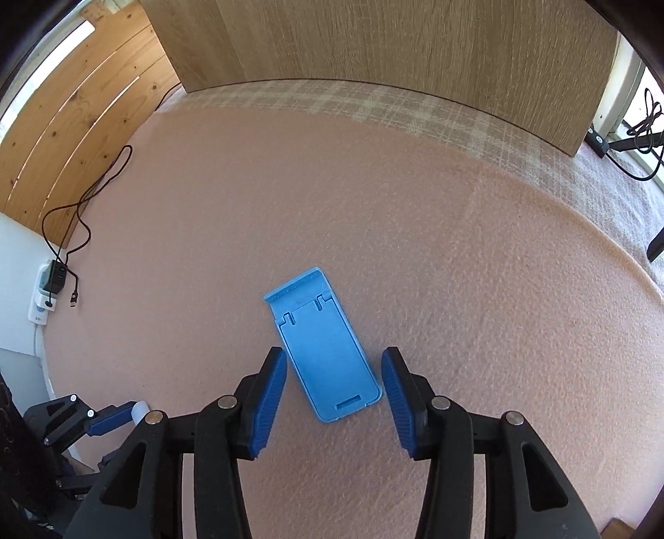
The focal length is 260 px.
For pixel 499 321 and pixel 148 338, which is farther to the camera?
pixel 148 338

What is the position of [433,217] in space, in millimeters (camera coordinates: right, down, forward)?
(63, -44, 148)

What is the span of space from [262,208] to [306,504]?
0.678ft

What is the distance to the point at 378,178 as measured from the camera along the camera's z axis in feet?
0.536

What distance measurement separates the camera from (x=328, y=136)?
18.5cm

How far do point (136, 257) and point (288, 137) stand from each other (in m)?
0.190

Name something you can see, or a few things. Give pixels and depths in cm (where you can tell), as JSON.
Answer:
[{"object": "flat blue phone stand", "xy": [325, 347], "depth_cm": 13.8}, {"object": "power strip", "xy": [37, 313]}]

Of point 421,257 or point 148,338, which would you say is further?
point 148,338

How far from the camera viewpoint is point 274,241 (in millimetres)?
167

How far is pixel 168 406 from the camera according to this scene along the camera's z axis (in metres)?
0.153

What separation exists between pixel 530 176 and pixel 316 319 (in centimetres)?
19.2

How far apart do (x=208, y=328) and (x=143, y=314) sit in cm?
8.3

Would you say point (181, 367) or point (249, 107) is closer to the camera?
point (181, 367)

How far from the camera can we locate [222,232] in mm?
180

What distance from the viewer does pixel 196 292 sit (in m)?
0.171

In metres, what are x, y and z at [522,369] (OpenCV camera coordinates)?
(0.109, 0.048, 0.112)

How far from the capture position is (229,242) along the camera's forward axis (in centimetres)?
17.6

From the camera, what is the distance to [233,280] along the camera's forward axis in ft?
0.545
